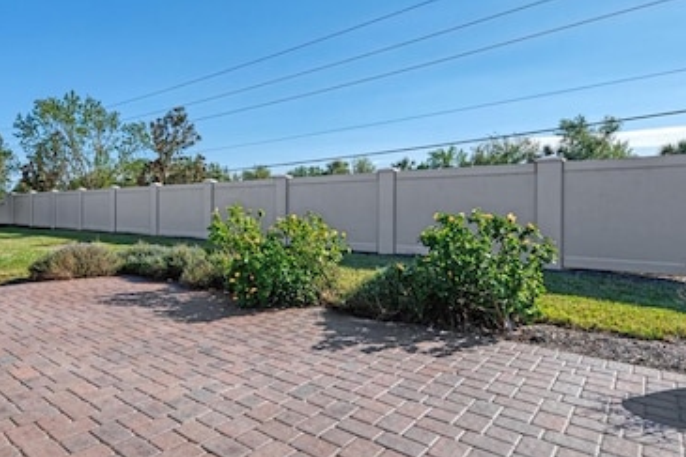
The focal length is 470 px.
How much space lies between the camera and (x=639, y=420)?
3443 mm

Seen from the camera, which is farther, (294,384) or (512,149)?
(512,149)

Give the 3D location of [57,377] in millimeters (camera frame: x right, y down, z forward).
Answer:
(-2262, 1181, 3377)

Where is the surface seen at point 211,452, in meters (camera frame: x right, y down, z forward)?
(-0.73, 1.21, 2.51)

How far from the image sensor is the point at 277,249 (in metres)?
6.15

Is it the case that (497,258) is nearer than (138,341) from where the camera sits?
No

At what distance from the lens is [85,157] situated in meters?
27.9

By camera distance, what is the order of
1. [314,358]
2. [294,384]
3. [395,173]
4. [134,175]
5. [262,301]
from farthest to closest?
1. [134,175]
2. [395,173]
3. [262,301]
4. [314,358]
5. [294,384]

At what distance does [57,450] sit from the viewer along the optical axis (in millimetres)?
2353

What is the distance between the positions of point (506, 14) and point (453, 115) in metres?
6.09

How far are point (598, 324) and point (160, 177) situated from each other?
27.2m

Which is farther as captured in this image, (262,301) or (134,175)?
(134,175)

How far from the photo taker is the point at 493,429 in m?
3.11

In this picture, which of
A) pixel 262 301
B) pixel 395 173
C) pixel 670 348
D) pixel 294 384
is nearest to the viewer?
pixel 294 384

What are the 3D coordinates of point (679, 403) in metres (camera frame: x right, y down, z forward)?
(2.21, 1.17, 3.77)

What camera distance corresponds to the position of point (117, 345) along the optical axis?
4.25 meters

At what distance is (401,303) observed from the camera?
18.7 feet

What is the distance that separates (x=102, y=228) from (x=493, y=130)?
17160 millimetres

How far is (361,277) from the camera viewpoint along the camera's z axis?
6740mm

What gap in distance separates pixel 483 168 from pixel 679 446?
838 centimetres

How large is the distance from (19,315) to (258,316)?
2.98 m

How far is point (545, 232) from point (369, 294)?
5.72m

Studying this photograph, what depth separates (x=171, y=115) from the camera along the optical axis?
2840cm
